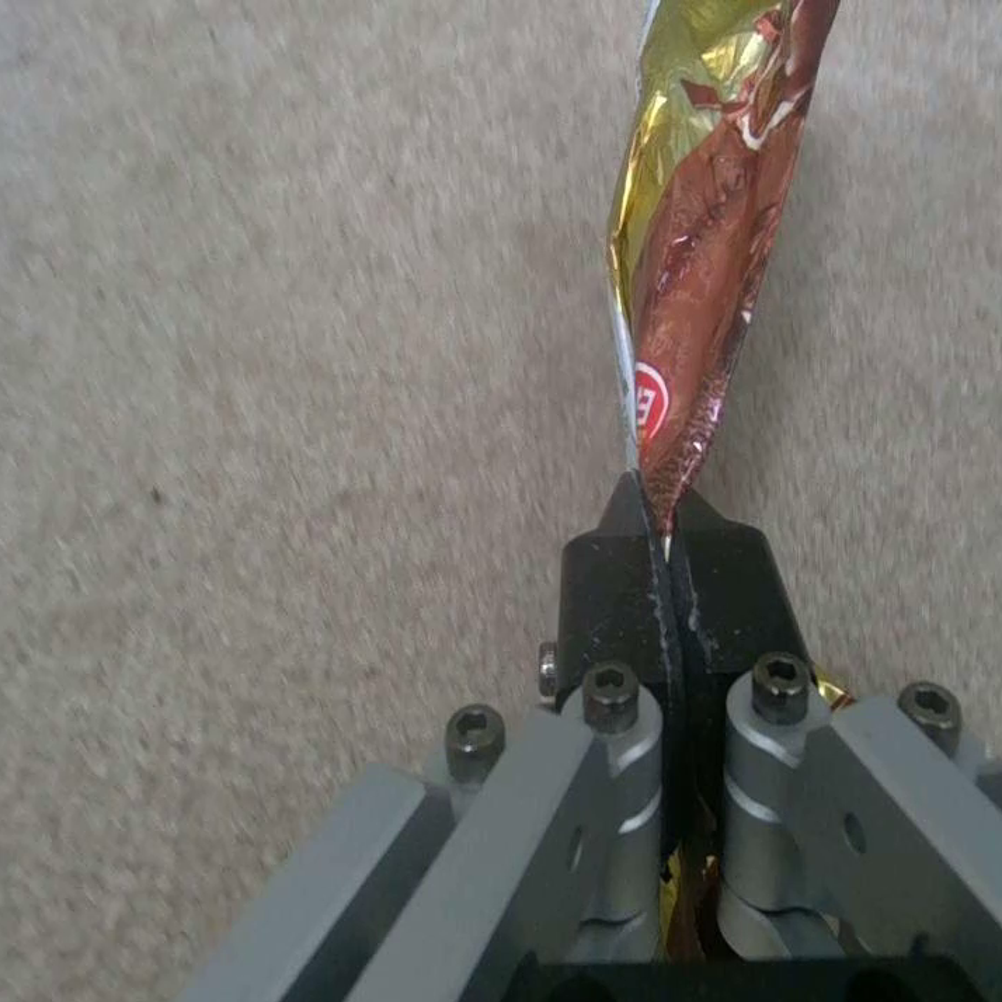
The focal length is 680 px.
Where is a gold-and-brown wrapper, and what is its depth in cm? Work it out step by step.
Position in the image: (729, 65)
Edge pixels: (609, 228), (762, 269)
Apparent size = √((762 − 609)² + (269 − 228)²) = 158 px
Physical size ≈ 3.2 cm
Distance = focal length × physical size / apparent size = 680 × 3.2 / 158 = 13.8 cm
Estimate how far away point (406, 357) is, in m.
0.170
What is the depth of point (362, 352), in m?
0.170
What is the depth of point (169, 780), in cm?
12.7
